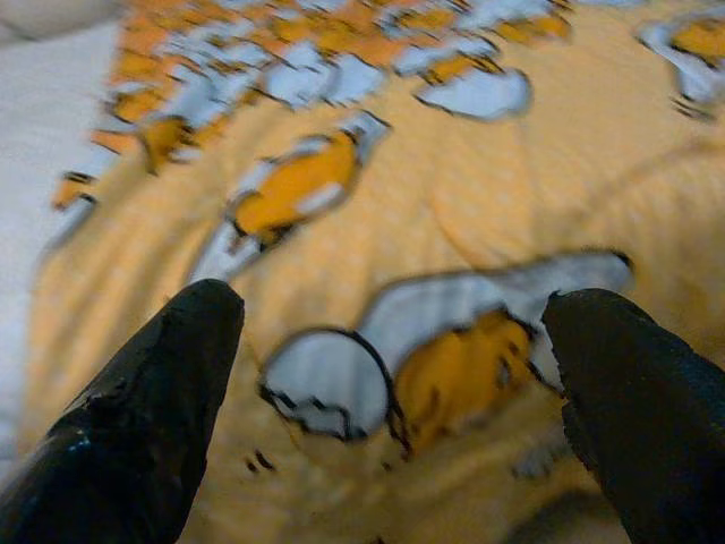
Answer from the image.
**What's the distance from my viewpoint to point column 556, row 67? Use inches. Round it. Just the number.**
21

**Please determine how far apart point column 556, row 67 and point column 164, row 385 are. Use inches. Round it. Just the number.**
23

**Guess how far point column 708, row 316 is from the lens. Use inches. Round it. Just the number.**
16

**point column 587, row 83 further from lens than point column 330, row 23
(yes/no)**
no

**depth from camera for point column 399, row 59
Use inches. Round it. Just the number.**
24

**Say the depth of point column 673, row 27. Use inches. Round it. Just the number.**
22

